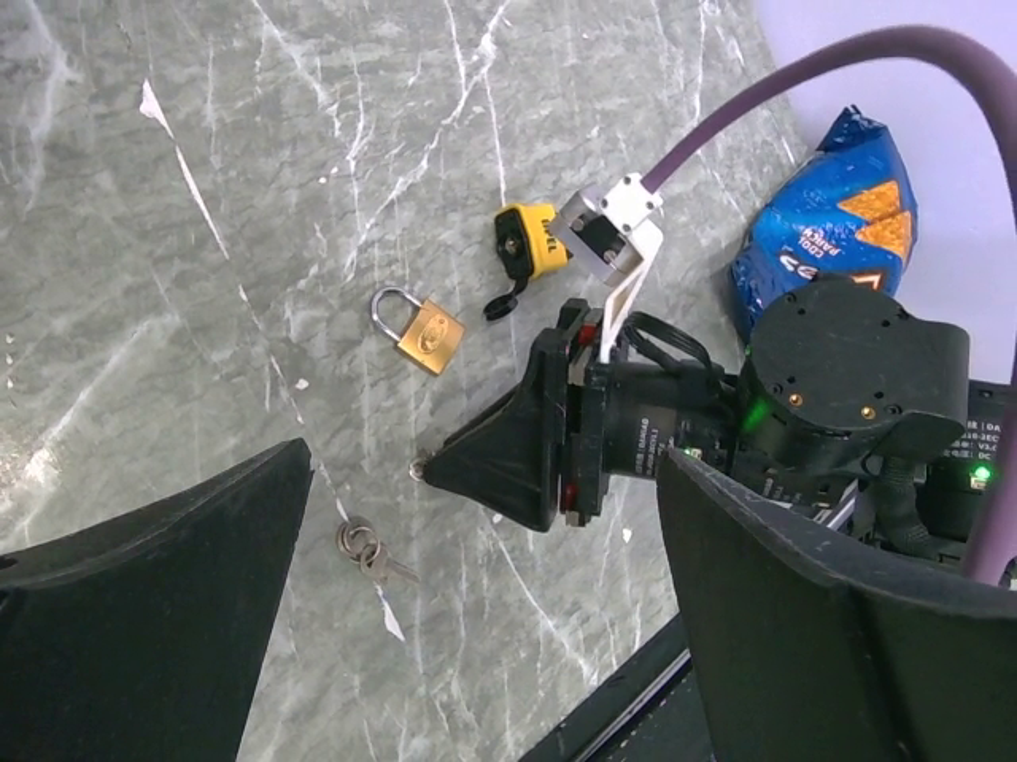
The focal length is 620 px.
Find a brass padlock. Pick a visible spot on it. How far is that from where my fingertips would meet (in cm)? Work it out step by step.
Where the fingertips would meet: pixel (481, 459), depth: about 14.9 cm
Brass padlock: pixel (433, 337), depth: about 37.0 cm
Ahead = object depth - fingertip depth = 37.0 - 14.9 = 22.1 cm
Right of the fingertips: about -3.8 cm
Down from the fingertips: about -4.6 cm
Straight-line distance = sqrt(ahead^2 + right^2 + down^2) = sqrt(22.1^2 + (-3.8)^2 + (-4.6)^2) = 22.9 cm
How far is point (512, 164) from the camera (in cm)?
43.8
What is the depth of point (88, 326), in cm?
28.8
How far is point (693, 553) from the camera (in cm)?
11.9
